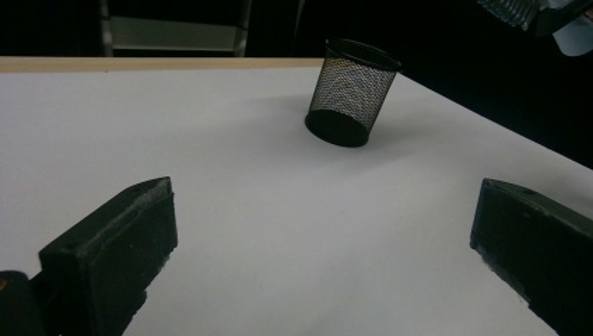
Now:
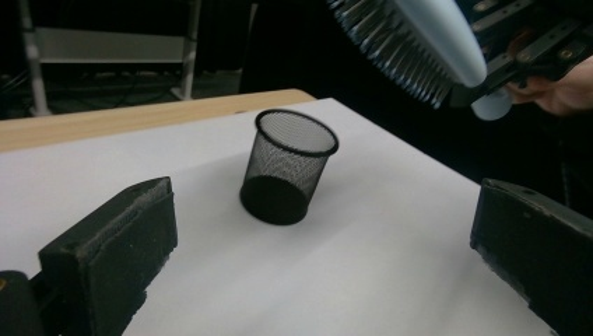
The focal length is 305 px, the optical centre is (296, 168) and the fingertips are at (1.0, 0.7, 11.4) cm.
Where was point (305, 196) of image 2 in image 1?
[365, 127]
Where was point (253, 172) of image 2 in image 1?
[317, 104]
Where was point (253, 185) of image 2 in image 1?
[317, 115]
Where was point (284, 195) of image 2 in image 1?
[346, 124]
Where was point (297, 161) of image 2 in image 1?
[361, 84]
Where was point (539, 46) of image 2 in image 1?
out of view
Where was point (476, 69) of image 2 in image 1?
out of view
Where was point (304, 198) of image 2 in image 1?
[364, 128]
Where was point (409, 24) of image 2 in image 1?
out of view
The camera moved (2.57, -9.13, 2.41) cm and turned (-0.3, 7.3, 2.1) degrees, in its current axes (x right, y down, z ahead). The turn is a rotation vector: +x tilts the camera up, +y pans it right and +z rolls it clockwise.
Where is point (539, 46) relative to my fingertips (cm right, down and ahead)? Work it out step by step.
Match in image 1: out of view, so can't triangulate
Depth by eye ≈ 19.7 cm
Right of the camera ≈ 15.9 cm
Down from the camera ≈ -7.9 cm
Offset = (right, down, depth) − fingertips = (15.9, -7.9, 19.7) − (1.0, 0.7, 11.4) = (14.9, -8.6, 8.3) cm
Between the fingers? no
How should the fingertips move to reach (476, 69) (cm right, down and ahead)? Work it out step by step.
Match in image 1: out of view, so can't triangulate
Depth by eye ≈ 16.4 cm
Right of the camera = (x − centre x) × depth ÷ focal length = (476 − 296) × 16.4 ÷ 305 = 9.7 cm
Down from the camera = (y − centre y) × depth ÷ focal length = (69 − 168) × 16.4 ÷ 305 = -5.3 cm
Offset = (right, down, depth) − fingertips = (9.7, -5.3, 16.4) − (1.0, 0.7, 11.4) = (8.7, -6.0, 5.0) cm
Between the fingers? no
